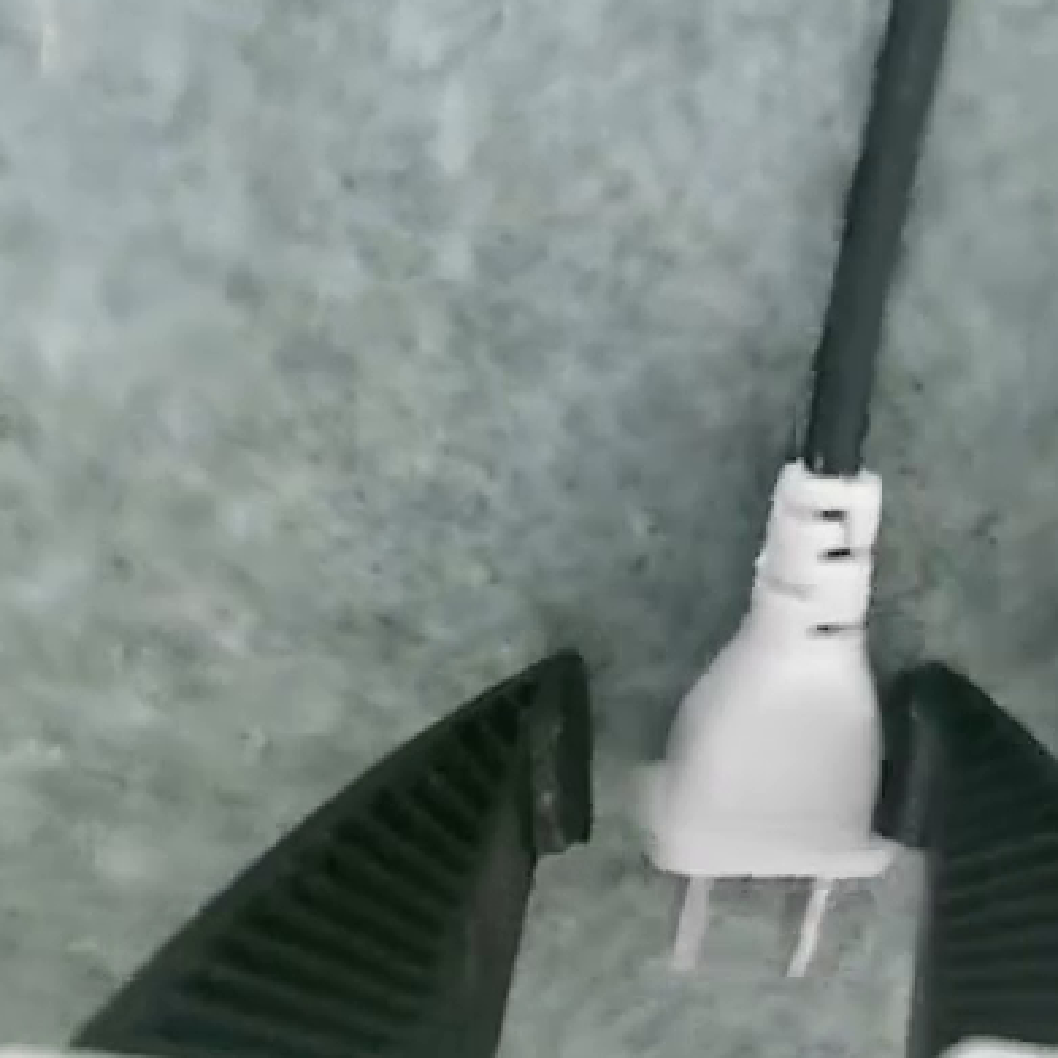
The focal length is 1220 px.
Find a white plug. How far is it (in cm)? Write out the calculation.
Location: (759, 791)
Opposite edges: (674, 723), (877, 717)
Size in the image = √((877 − 674)² + (723 − 717)²) = 203 px
True size ≈ 1.9 cm
Depth = focal length × true size ÷ size in the image = 1220 × 1.9 ÷ 203 = 11.4 cm
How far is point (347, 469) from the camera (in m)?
0.11
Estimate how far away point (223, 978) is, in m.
0.08
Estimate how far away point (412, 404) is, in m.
0.11
